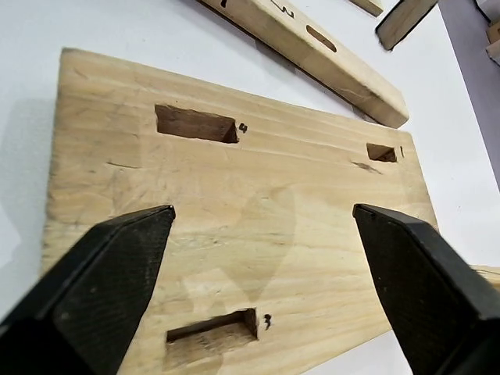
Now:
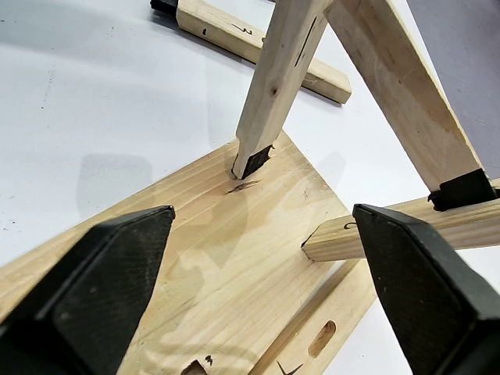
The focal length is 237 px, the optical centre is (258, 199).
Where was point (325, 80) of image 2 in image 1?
[381, 97]
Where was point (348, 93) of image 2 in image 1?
[405, 118]
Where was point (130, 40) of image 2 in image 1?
out of view
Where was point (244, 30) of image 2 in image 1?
[284, 9]
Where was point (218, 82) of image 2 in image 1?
[240, 85]
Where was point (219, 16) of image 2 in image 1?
out of view
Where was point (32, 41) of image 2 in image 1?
out of view
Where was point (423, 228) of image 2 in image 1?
on the gripper
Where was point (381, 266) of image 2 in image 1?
on the gripper
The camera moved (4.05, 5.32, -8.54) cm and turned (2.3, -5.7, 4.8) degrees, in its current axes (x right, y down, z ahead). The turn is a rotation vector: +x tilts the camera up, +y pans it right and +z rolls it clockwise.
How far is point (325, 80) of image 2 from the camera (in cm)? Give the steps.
Match in image 1: (381, 97)
Lens distortion: small
Corrected for the turn = (381, 97) rotated by (-2.3, 5.7, -4.8) degrees = (401, 91)
Disparity in x = 401 − 325 = 76 px
Pixels from centre = 401 − 258 = 143 px
Depth = (focal length × move right − pixels from centre × move ahead) / disparity = (237 × 4.05 − 143 × (-8.54)) / 76 = (959.85 − (-1221.22)) / 76 = 2181.07 / 76 = 28.7 cm
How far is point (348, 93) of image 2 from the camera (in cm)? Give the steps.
Match in image 1: (405, 118)
Lens distortion: small
Corrected for the turn = (405, 118) rotated by (-2.3, 5.7, -4.8) degrees = (430, 110)
Disparity in x = 430 − 348 = 82 px
Pixels from centre = 430 − 258 = 172 px
Depth = (focal length × move right − pixels from centre × move ahead) / disparity = (237 × 4.05 − 172 × (-8.54)) / 82 = (959.85 − (-1468.88)) / 82 = 2428.73 / 82 = 29.6 cm
